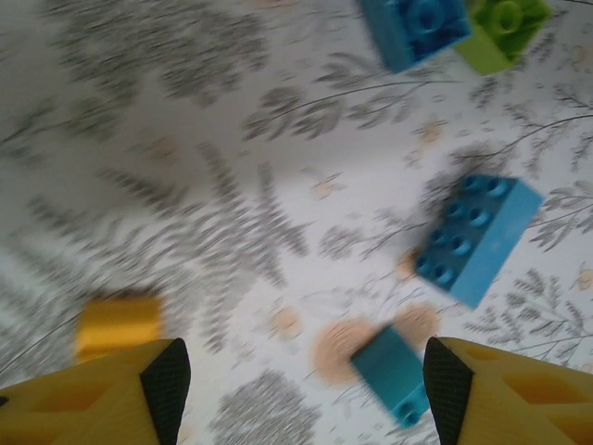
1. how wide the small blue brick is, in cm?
2.8
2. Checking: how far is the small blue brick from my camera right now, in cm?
18.2
